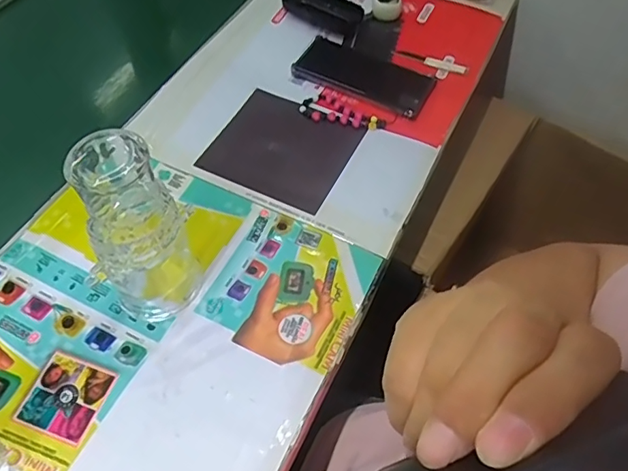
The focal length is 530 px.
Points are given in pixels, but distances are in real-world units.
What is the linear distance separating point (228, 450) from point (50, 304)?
0.210 metres

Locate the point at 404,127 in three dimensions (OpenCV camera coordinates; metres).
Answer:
(0.104, -0.124, 0.605)

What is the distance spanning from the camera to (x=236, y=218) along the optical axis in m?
0.531

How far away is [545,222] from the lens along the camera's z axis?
0.919 metres

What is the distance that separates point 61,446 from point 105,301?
0.126m

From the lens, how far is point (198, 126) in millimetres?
638

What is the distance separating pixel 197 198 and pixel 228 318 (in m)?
0.144

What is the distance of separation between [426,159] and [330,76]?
0.534ft

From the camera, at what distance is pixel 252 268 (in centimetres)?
50.0

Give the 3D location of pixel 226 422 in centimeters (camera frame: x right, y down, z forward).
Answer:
(-7.0, 14.9, 42.0)

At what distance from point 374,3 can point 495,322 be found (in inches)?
25.42

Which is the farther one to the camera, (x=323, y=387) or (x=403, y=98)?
(x=403, y=98)

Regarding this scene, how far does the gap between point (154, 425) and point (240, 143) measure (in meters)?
0.310

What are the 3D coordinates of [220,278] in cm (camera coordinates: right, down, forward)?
(-8.8, 4.1, 49.4)

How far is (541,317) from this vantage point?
15.5cm

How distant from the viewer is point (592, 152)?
0.767 m

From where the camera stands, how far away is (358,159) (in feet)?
1.866

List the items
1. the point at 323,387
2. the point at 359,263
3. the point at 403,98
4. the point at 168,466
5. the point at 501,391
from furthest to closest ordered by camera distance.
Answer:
1. the point at 403,98
2. the point at 359,263
3. the point at 323,387
4. the point at 168,466
5. the point at 501,391

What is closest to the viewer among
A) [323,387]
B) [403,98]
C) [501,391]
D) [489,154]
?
[501,391]

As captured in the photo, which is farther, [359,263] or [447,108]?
[447,108]

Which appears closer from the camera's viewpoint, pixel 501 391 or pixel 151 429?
pixel 501 391

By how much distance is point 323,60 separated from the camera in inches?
25.75

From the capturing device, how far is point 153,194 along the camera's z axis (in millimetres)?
386
